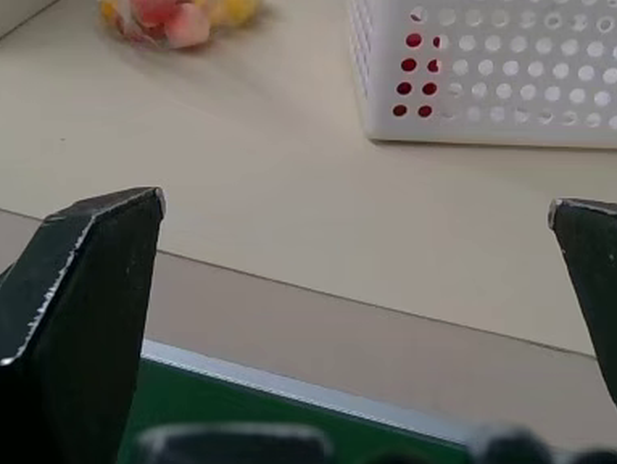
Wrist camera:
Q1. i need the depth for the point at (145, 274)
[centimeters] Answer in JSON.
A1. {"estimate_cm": 9.2}

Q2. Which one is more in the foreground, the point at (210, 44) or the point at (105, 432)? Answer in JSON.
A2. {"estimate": "point at (105, 432)"}

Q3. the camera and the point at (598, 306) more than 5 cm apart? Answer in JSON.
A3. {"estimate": true}

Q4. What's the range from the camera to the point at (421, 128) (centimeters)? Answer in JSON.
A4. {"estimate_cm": 36.0}

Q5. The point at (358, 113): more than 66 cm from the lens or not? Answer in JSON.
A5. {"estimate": false}

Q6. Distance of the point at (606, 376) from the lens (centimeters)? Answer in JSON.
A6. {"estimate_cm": 9.1}

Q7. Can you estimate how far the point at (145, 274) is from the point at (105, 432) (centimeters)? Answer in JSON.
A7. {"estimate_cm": 2.4}

